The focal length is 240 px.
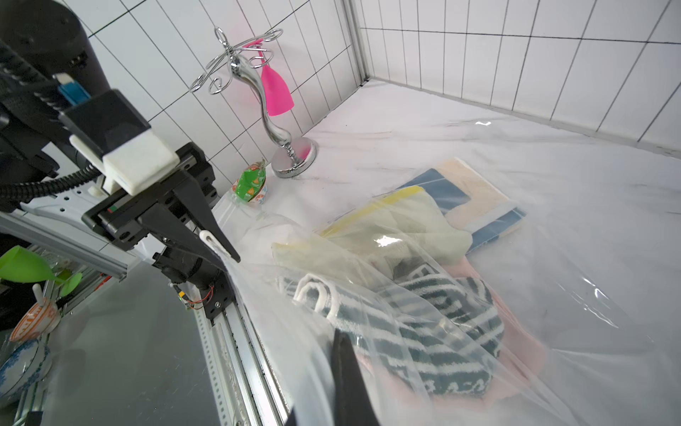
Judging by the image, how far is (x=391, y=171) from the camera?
1.911ft

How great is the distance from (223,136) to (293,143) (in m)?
0.210

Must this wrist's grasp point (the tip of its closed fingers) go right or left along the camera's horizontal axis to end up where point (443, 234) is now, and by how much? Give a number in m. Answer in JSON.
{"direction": "right", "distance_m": 0.202}

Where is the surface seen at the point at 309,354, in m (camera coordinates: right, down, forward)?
(-0.008, 0.046, 0.082)

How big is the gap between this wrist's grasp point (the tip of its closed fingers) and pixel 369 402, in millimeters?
34

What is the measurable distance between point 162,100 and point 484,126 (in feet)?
2.600

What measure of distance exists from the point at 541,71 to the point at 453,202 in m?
0.293

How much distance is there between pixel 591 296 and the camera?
0.326 meters

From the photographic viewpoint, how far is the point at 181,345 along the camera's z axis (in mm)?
501

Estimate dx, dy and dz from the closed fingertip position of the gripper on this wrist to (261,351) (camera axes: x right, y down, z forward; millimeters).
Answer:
(-130, 187, 341)

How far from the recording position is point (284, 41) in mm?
698

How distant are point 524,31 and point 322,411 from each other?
0.652 m

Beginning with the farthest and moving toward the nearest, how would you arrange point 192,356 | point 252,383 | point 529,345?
point 192,356 → point 252,383 → point 529,345

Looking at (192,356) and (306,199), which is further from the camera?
(306,199)

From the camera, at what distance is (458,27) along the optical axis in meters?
0.542

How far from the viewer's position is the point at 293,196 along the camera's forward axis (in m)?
0.652

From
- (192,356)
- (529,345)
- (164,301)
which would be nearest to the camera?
(529,345)

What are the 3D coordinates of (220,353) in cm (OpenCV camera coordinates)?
(-21.8, 25.4, 46.3)

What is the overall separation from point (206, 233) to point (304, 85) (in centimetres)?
72.1

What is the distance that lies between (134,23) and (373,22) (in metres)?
0.614

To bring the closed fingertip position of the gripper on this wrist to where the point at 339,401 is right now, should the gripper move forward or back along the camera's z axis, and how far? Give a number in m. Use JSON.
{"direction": "back", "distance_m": 0.031}

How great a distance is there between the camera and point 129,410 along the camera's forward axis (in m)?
0.458

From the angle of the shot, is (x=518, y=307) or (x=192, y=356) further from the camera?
(x=192, y=356)

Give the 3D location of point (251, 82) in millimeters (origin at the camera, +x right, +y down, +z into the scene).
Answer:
(-193, -289, 568)

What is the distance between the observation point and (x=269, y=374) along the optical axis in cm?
41.3

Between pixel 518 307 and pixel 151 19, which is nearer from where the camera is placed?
pixel 518 307

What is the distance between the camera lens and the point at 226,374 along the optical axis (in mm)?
435
